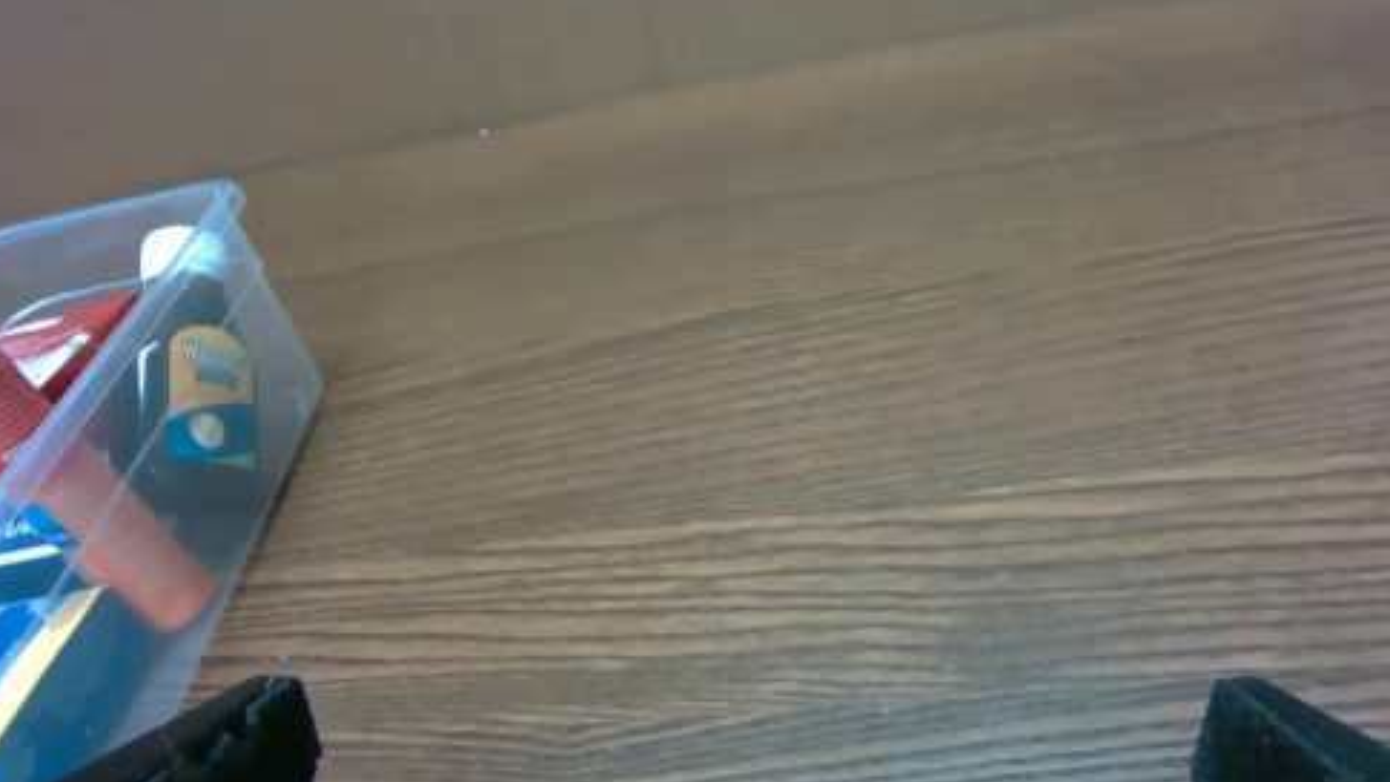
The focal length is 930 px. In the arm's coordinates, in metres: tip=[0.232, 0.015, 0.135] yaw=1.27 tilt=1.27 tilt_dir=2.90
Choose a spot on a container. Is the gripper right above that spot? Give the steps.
Container: at (53, 262)
Spot straight below the gripper: below the picture
Offset right in the picture ≈ -0.318 m
Offset up in the picture ≈ 0.282 m
Picture right, in the arm's axes = (cos(yaw), sin(yaw)) = (cos(1.27), sin(1.27)) = (0.296, 0.955)
Picture up, in the arm's axes = (-sin(yaw), cos(yaw)) = (-0.955, 0.296)
Move = offset right × picture right + offset up × picture up = -0.318 × (0.296, 0.955) + 0.282 × (-0.955, 0.296) = (-0.363, -0.220) m
New position = tip + move = (0.232, 0.015) + (-0.363, -0.220) = (-0.131, -0.205) m
Length of the move = √((-0.363)² + (-0.220)²) = 0.424 m
Lined up (within 0.02 m)? 0.424 ≥ 0.02, so no
